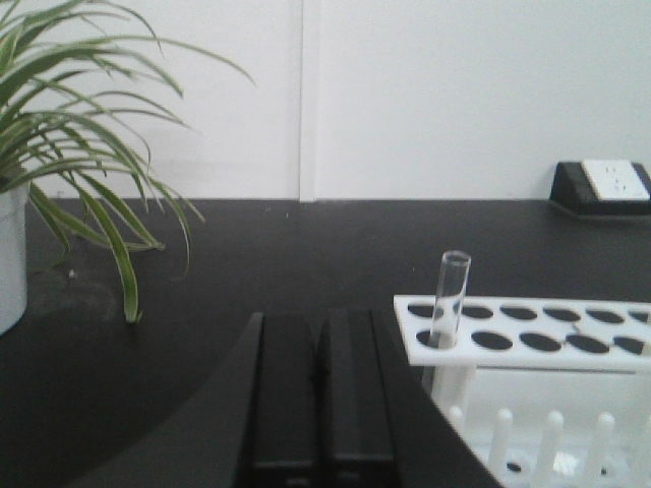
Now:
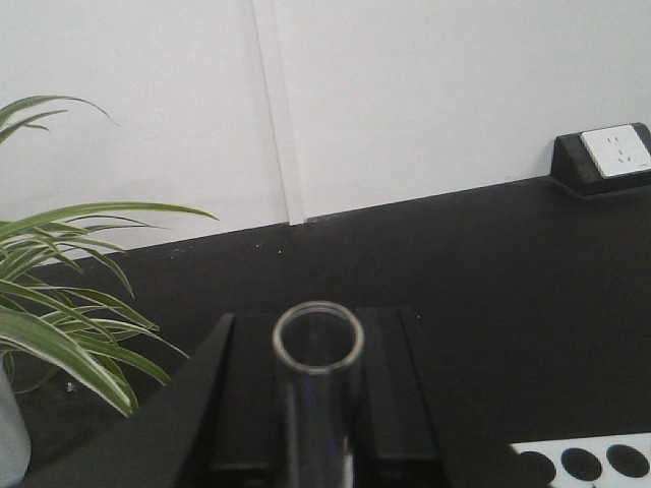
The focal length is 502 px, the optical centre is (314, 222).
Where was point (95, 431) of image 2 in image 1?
[91, 304]
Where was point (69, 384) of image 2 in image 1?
[72, 272]
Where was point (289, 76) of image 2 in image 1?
[323, 58]
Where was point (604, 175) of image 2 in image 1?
[600, 197]
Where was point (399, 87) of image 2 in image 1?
[420, 87]
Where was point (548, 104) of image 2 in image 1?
[553, 129]
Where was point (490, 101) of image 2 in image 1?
[501, 116]
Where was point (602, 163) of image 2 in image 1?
[599, 187]
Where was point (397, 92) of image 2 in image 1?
[417, 91]
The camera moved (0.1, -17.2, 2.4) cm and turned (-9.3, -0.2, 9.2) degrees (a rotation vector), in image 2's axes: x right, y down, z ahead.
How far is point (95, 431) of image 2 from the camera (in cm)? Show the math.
In image 1: (91, 304)
Lens distortion: small
Without the rotation = (91, 304) rotated by (9.3, 0.2, -9.2) degrees = (106, 256)
Disparity in y = 256 − 431 = -175 px
Pixels from centre = 256 − 222 = 34 px
Depth = (focal length × move down − pixels from centre × move ahead) ÷ disparity = (502 × (-17.2) − 34 × 2.4) ÷ (-175) = (-8634.4 − 81.6) ÷ (-175) = -8716 ÷ (-175) = 49.8 cm
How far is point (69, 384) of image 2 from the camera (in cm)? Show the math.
In image 1: (72, 272)
Lens distortion: small
Without the rotation = (72, 272) rotated by (9.3, 0.2, -9.2) degrees = (81, 228)
Disparity in y = 228 − 384 = -156 px
Pixels from centre = 228 − 222 = 6 px
Depth = (focal length × move down − pixels from centre × move ahead) ÷ disparity = (502 × (-17.2) − 6 × 2.4) ÷ (-156) = (-8634.4 − 14.4) ÷ (-156) = -8648.8 ÷ (-156) = 55.4 cm
